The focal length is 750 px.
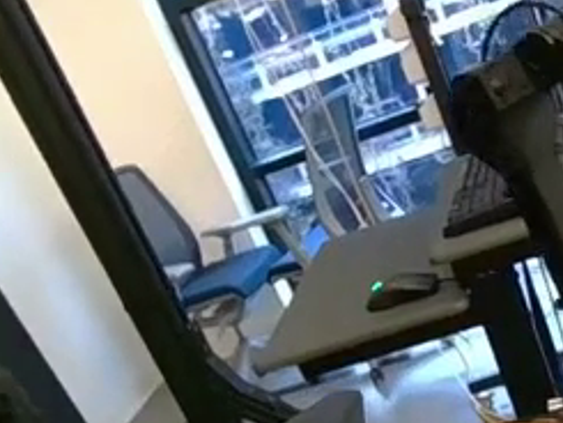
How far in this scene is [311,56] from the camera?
375.8 centimetres

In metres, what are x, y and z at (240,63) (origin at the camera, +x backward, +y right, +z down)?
(-3.878, -0.170, -0.715)

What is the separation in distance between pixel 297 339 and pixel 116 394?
2.682 meters

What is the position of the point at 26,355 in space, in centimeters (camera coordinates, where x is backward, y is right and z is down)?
(-284.8, -86.6, 51.4)

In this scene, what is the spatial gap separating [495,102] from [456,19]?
313.9 cm

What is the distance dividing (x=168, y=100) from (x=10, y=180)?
78.4cm

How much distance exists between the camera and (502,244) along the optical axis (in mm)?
1029

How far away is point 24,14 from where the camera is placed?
651 millimetres

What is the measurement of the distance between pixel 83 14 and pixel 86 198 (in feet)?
10.941

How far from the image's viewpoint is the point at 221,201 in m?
3.896

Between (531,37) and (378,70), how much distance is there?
3194 millimetres

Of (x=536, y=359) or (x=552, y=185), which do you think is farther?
(x=536, y=359)

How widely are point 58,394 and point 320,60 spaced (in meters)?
1.913

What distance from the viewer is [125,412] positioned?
3.750 m

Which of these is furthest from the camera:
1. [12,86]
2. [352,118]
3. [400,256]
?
[352,118]

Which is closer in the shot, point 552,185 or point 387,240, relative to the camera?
point 552,185

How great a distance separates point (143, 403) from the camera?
3.902 m

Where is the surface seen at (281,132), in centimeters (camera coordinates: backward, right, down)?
(-388.6, 2.4, -39.0)

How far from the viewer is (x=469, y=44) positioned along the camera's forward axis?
351.3 cm

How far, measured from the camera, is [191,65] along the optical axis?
3925 mm

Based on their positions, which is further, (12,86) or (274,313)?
(274,313)

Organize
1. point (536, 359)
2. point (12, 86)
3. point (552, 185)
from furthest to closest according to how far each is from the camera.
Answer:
point (536, 359) → point (12, 86) → point (552, 185)

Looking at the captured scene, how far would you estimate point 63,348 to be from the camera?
3.529m
